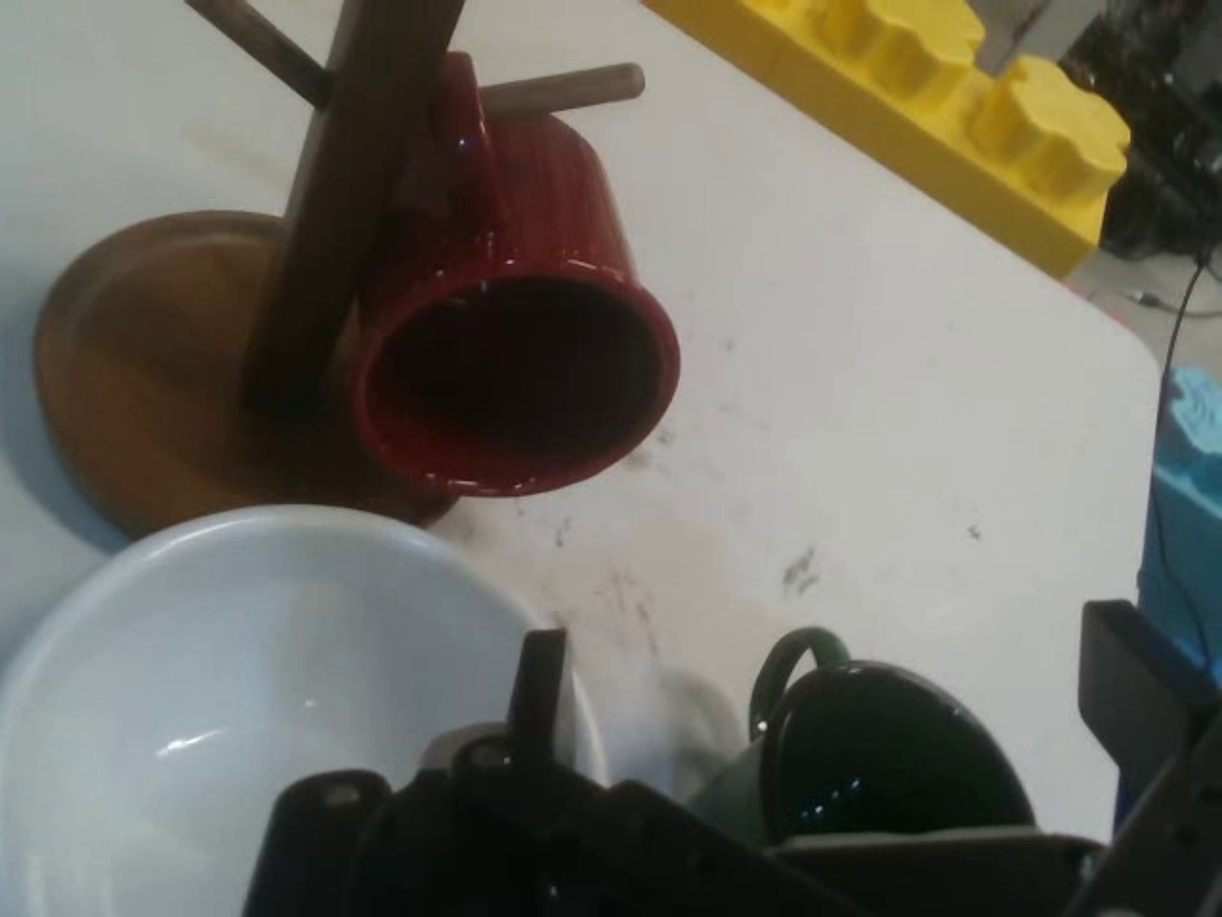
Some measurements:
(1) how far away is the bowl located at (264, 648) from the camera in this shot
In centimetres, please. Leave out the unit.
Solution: 32.1
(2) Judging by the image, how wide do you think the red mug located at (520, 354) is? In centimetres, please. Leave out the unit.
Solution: 9.2
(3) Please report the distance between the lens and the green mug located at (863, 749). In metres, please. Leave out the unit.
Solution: 0.357
